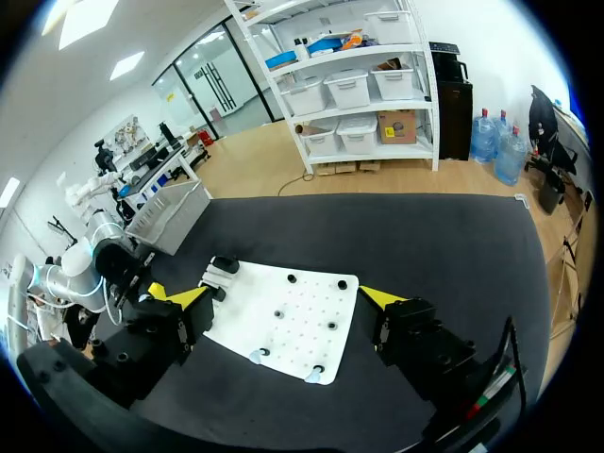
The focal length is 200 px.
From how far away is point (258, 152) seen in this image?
2691 mm

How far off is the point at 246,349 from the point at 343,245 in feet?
0.735

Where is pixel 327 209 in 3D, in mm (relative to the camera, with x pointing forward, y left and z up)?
(385, -73, 21)

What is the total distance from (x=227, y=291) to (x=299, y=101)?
1.398 m

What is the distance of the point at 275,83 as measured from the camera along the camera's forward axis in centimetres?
122.9

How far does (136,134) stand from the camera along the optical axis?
3.260 m

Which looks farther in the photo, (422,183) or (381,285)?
(422,183)

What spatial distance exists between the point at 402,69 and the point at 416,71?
393 mm

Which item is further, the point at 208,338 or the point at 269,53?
the point at 269,53

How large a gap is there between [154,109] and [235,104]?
2.320 m

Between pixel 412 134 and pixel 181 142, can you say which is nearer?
pixel 412 134

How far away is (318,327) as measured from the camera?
0.238 metres

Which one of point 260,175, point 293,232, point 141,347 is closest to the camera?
point 141,347

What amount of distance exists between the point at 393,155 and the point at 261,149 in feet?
6.125

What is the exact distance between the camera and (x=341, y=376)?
184 millimetres

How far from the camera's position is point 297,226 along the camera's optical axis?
38.7 cm

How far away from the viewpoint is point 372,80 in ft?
3.892

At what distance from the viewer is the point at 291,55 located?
43.06 inches

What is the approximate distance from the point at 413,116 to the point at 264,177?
159.9 cm

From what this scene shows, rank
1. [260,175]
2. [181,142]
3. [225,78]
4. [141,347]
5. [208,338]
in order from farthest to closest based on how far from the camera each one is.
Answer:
[181,142] > [225,78] > [260,175] > [208,338] > [141,347]

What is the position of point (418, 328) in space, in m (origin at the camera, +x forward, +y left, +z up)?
(0.053, -0.046, -0.039)

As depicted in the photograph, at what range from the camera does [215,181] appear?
258.3cm

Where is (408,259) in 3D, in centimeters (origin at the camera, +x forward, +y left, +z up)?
(25.4, -17.3, -5.7)
